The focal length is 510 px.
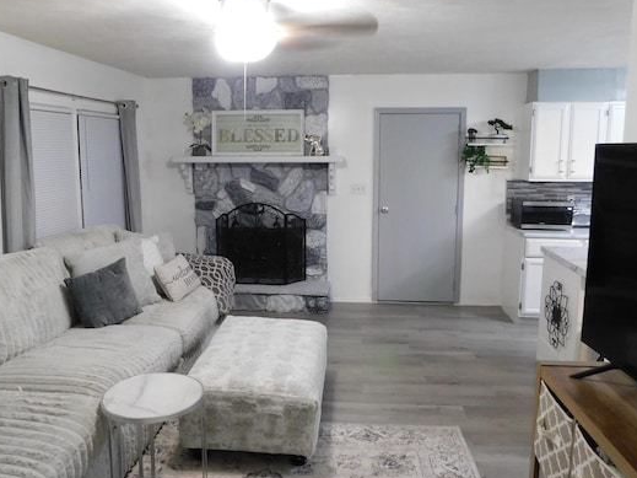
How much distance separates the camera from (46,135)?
11.7 feet

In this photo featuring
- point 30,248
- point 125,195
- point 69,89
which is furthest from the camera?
point 125,195

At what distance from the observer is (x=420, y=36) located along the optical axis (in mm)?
3290

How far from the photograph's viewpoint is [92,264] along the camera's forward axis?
128 inches

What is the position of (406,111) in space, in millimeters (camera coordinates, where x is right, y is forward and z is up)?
(868, 5050, 1261)

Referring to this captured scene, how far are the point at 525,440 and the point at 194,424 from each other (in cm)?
176

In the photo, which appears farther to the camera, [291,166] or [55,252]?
[291,166]

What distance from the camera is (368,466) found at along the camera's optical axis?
102 inches

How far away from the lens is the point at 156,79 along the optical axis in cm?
521

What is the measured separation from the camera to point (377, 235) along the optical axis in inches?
207

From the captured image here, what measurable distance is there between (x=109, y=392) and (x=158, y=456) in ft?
2.21

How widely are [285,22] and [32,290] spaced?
2.07m

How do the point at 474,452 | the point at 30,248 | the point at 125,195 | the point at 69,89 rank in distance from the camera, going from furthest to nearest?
the point at 125,195
the point at 69,89
the point at 30,248
the point at 474,452

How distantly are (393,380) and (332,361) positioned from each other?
506 millimetres

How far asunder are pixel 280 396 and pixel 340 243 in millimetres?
2953

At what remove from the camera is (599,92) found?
15.1 feet

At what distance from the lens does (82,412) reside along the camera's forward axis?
212cm

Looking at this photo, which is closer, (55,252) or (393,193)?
(55,252)

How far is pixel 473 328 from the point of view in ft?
15.2

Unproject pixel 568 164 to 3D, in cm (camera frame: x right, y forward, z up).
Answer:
(227, 473, 69)

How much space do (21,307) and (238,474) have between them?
56.6 inches

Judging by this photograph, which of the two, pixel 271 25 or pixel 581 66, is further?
pixel 581 66

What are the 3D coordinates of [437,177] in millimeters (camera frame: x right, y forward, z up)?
(1181, 5134, 614)
